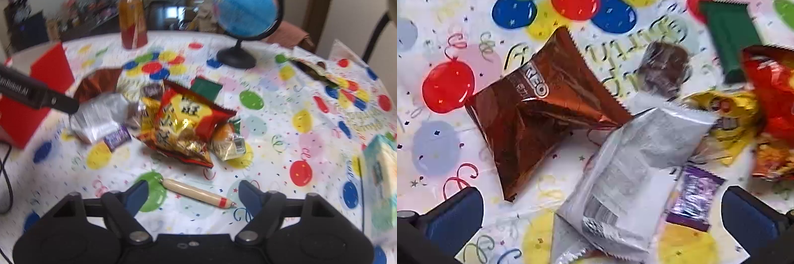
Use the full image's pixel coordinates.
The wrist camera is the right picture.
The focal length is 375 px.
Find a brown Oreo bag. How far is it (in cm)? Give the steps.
Location: (542, 113)
Opposite edges: (490, 152), (594, 74)
Size in the image = sqrt((594 - 490)**2 + (152 - 74)**2) = 130 px
True size ~ 8.0 cm
Distance = focal length * true size / size in the image = 375 * 8.0 / 130 = 23.1 cm
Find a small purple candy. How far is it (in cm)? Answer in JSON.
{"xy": [695, 193], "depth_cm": 23.1}
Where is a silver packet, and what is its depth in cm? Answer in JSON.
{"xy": [632, 168], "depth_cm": 22.5}
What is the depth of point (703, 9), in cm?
32.5
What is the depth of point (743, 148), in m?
0.258
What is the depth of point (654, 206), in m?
0.229
